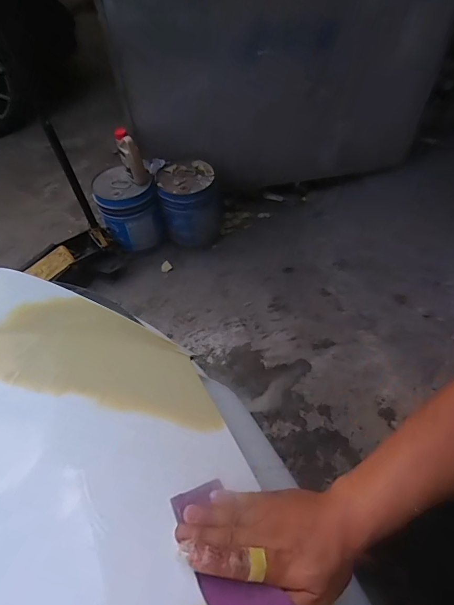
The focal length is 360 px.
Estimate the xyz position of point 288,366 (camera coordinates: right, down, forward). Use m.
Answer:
(0.248, 0.256, 1.452)

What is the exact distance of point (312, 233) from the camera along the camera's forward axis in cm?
197.4

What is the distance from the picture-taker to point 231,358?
1.47 m

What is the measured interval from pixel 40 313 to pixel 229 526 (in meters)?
0.39

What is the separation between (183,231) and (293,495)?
1.49 m

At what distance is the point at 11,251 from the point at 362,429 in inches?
82.18

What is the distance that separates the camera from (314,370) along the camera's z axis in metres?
1.44

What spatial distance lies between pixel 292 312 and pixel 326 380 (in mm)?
370

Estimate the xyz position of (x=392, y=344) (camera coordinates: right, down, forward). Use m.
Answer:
(0.689, 0.172, 1.478)

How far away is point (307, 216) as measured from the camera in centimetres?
200.0

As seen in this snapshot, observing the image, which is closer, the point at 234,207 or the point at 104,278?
the point at 104,278

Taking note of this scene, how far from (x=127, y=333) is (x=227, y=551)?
326 millimetres

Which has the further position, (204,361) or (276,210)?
(276,210)

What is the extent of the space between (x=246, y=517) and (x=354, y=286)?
144.7cm

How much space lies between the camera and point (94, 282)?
68.03 inches

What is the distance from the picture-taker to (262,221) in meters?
2.01

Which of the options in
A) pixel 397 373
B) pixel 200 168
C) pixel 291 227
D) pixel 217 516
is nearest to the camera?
pixel 217 516

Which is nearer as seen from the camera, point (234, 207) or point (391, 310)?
point (391, 310)

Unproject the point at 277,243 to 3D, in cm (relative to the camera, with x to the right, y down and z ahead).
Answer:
(27.7, -32.3, 193.6)

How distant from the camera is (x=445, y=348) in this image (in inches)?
55.84

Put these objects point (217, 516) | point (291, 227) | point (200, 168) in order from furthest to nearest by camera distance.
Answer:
point (291, 227) → point (200, 168) → point (217, 516)

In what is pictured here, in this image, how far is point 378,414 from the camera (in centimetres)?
132.7

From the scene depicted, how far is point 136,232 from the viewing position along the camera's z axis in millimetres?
1722
